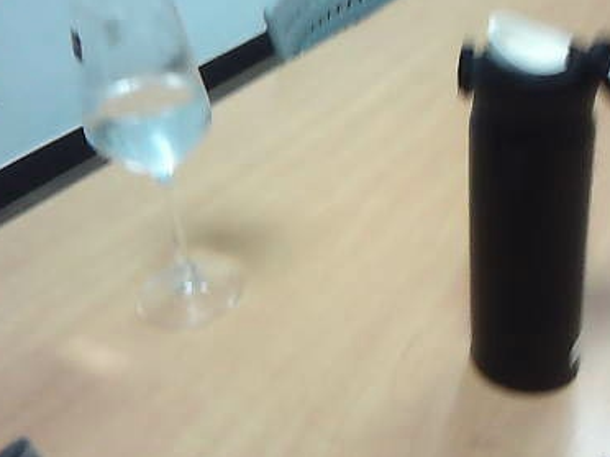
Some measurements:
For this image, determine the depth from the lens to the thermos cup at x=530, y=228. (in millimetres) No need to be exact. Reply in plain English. Somewhere near 368 mm.
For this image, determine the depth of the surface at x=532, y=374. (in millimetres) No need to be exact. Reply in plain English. Somewhere near 418 mm.
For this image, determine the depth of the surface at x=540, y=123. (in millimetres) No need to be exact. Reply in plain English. Somewhere near 336 mm.
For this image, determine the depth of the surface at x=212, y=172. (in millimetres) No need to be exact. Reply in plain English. Somewhere near 718 mm.
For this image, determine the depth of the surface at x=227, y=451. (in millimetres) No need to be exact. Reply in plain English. Somewhere near 429 mm.
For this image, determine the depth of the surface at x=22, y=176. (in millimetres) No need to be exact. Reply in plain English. Somewhere near 2488 mm.
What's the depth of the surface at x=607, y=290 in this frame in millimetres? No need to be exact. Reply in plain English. 500 mm from the camera.
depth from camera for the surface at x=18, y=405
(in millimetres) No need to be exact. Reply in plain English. Around 483 mm.
